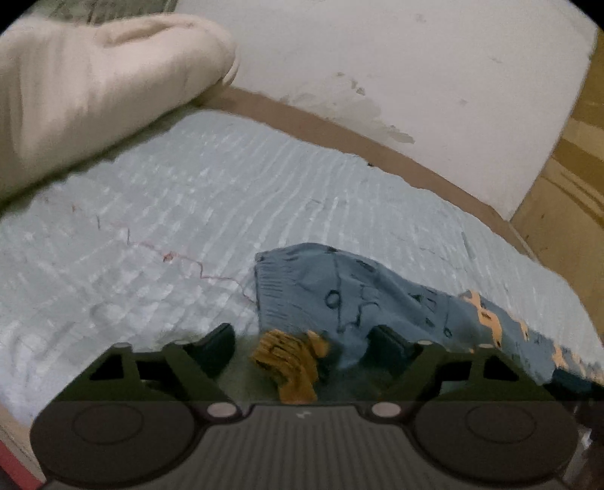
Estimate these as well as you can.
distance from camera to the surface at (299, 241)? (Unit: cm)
26.6
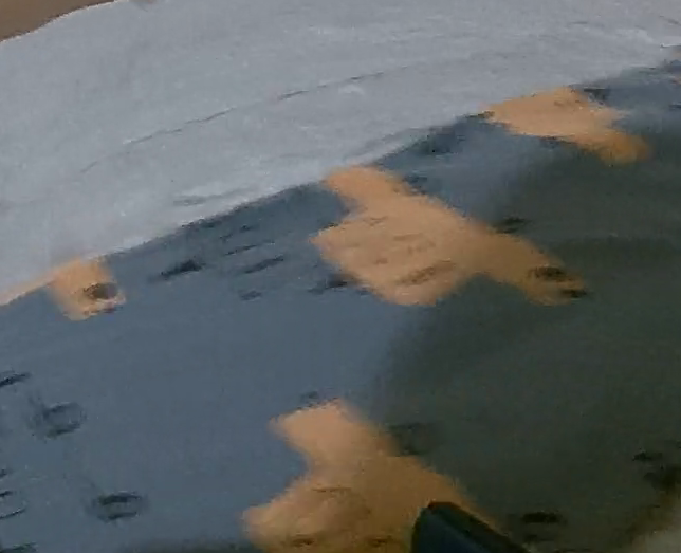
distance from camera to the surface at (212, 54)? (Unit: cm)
43.6
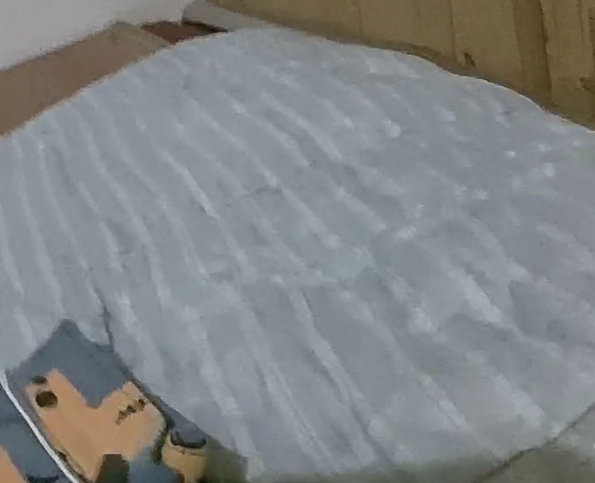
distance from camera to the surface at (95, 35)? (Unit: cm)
122.5
